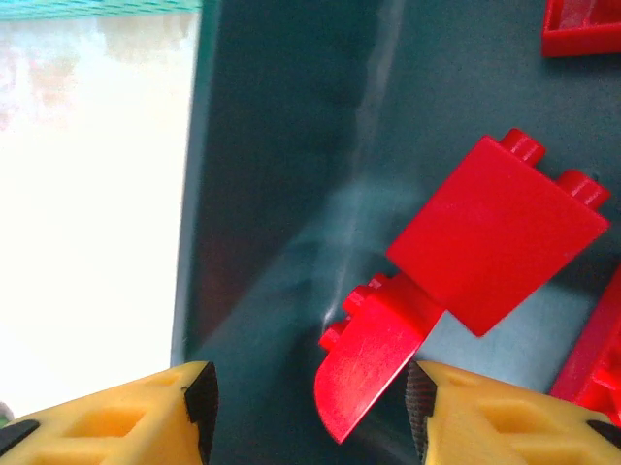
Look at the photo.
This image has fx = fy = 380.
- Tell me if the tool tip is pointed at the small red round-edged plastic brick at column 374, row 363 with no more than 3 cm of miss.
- yes
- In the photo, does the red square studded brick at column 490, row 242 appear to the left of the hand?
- no
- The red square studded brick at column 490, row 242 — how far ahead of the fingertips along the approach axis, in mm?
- About 10 mm.
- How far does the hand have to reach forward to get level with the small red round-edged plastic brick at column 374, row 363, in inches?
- Estimated 0.5 in.
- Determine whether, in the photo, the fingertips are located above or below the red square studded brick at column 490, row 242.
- In the photo, the fingertips are below the red square studded brick at column 490, row 242.
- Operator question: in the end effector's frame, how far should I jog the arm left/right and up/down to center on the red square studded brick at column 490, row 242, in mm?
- Go 41 mm right and 33 mm up.
